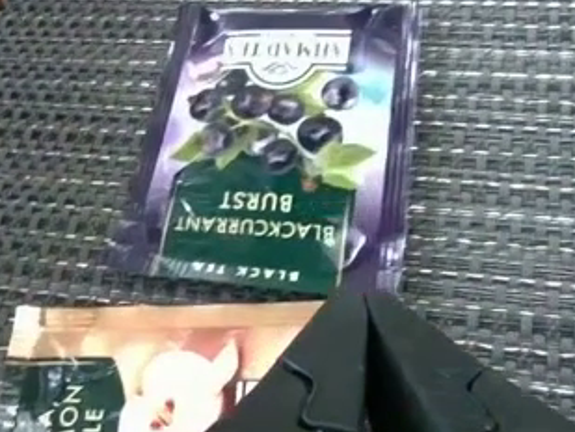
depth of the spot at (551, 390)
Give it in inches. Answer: 4
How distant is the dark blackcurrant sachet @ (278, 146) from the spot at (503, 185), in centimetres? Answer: 5
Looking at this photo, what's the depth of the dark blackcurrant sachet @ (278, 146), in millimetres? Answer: 141
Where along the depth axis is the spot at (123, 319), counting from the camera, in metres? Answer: 0.13
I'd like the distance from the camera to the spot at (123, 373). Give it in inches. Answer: 5
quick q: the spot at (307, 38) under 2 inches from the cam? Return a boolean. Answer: False
